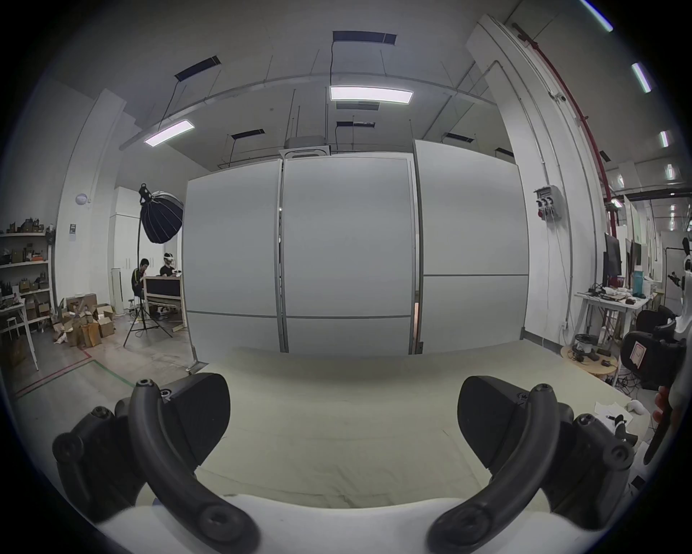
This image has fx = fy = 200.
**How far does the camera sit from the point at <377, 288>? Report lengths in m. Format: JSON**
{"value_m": 1.46}

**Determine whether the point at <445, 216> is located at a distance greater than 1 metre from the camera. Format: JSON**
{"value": true}

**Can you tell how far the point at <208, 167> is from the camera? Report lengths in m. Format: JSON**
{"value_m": 6.99}

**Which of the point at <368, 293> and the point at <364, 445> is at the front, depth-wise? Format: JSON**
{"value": "point at <364, 445>"}

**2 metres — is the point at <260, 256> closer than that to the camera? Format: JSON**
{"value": true}

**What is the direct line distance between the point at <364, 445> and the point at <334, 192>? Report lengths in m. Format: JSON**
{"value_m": 1.47}

